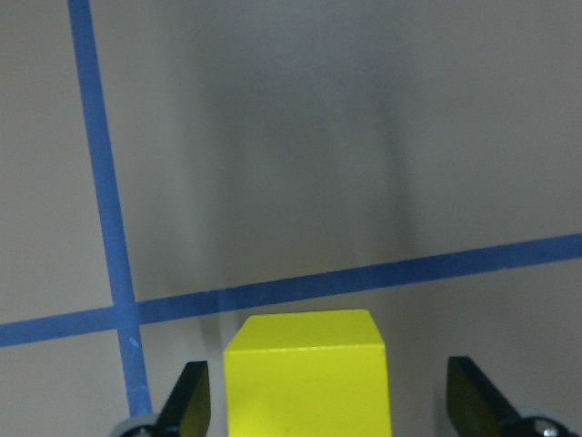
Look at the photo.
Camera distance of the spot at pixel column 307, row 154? 17.7 cm
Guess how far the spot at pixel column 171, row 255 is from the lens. 18.0 cm
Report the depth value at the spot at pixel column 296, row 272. 17.7 cm
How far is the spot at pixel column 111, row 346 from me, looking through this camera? 18.1 cm
